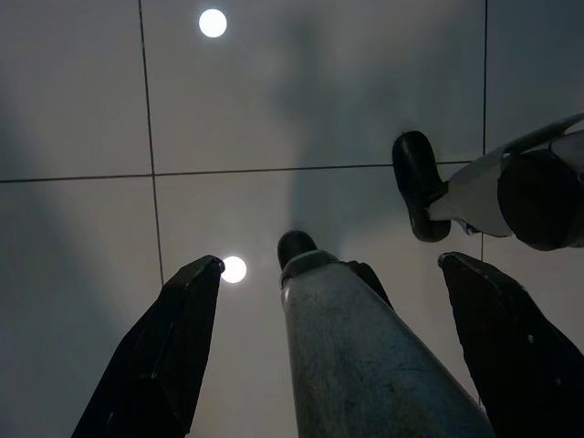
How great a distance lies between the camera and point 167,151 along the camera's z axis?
22.84 inches

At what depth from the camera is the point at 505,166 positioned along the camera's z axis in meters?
0.335

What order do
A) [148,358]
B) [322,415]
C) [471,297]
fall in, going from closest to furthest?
[148,358], [471,297], [322,415]

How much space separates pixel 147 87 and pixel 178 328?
57.3 centimetres

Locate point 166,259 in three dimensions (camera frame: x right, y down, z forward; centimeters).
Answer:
(-20.9, 6.8, 60.3)

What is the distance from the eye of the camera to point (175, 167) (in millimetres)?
585

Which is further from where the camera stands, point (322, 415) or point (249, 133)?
point (249, 133)

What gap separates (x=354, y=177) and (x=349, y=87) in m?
0.145

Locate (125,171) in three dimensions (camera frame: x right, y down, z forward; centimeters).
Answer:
(-26.5, -7.3, 57.7)

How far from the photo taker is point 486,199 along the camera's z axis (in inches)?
15.38

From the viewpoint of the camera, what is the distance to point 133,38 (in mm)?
552

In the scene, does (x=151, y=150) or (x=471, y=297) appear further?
(x=151, y=150)

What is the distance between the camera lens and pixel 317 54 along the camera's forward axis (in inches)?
22.97

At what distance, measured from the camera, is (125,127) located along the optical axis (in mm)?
566

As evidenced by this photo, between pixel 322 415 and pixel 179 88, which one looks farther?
pixel 179 88

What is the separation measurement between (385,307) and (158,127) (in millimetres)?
501

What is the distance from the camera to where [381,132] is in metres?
0.616

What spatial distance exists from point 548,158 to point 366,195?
1.139ft

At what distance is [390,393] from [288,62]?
0.550m

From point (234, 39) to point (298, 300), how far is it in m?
0.485

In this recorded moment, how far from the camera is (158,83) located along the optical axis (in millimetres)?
563

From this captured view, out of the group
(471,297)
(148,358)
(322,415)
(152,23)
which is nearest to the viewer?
(148,358)

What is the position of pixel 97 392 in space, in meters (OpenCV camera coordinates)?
(-0.035, 0.031, 0.066)
